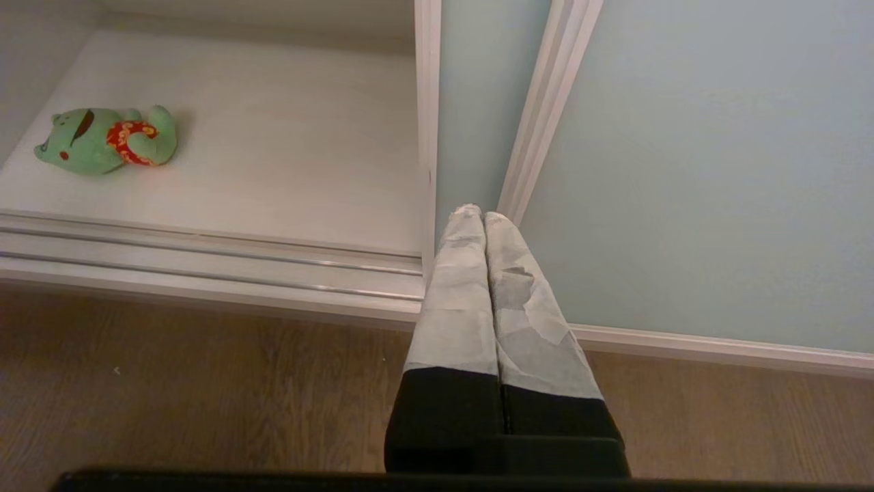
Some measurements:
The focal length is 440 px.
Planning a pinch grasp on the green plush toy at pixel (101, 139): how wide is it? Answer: 10.7 centimetres
